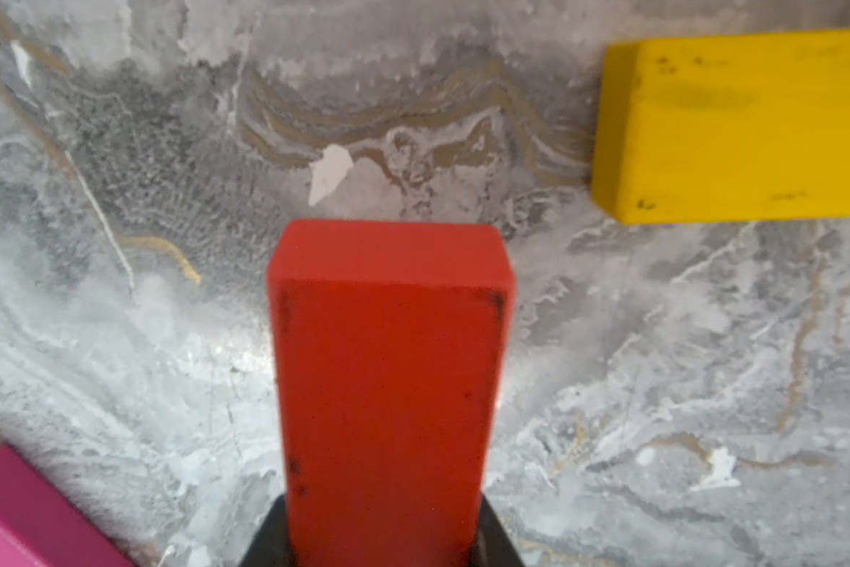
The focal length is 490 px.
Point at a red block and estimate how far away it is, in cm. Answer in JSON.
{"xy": [378, 523], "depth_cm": 7.1}
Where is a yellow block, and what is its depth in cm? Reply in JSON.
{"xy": [822, 122], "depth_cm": 7.9}
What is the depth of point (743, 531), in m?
0.128
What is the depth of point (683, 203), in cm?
8.4
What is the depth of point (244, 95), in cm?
9.4
